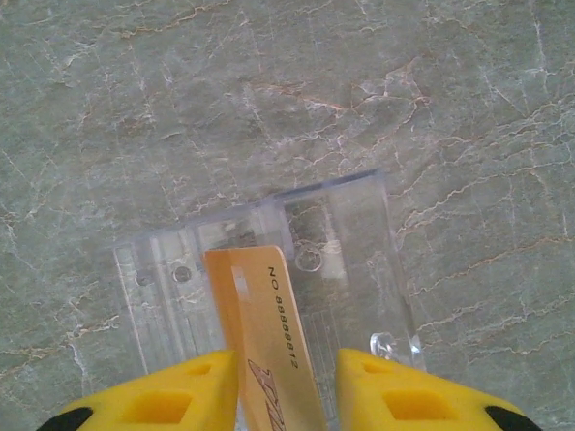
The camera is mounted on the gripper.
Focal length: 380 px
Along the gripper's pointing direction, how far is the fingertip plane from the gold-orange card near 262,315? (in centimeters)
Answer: 1.2 cm
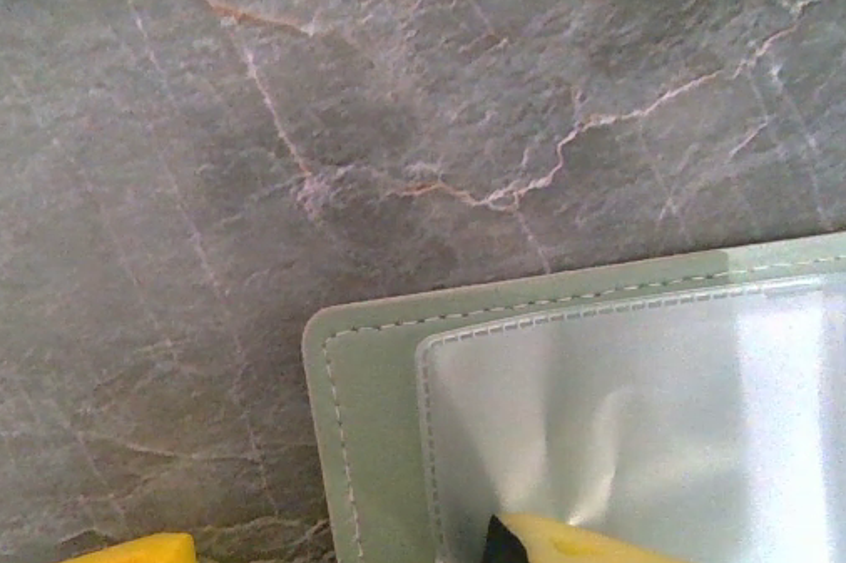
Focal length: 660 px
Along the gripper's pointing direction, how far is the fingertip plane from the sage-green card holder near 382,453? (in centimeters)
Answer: 0.6 cm
